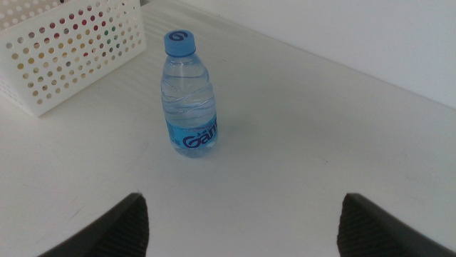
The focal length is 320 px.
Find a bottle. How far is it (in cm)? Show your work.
Pixel: (189, 101)
Opposite edges: (161, 97), (213, 89)
Size in the image = sqrt((213 - 161)^2 + (97 - 89)^2) = 53 px
Real size: about 6.0 cm
Distance from the camera = focal length * real size / size in the image = 320 * 6.0 / 53 = 36.2 cm
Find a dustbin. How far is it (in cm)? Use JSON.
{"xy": [65, 50], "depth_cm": 47.0}
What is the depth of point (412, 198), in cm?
37.6
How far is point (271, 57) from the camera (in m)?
0.59
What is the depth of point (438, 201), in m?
0.37
